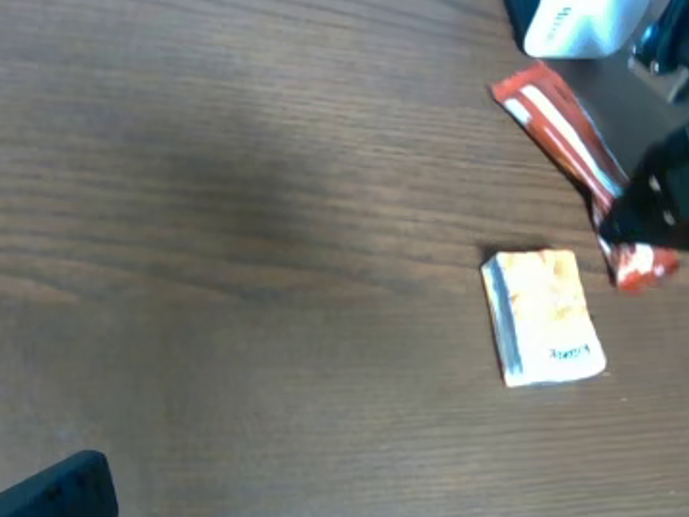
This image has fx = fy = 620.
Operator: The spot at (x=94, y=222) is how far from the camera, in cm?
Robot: 33.5 centimetres
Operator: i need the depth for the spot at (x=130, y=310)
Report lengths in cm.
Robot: 32.1 centimetres
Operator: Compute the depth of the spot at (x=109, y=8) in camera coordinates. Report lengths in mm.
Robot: 388 millimetres
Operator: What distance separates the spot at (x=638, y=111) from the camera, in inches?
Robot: 17.5 inches
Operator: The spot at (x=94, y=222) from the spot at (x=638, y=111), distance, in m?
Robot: 0.377 metres
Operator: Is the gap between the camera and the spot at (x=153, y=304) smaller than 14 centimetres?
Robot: no
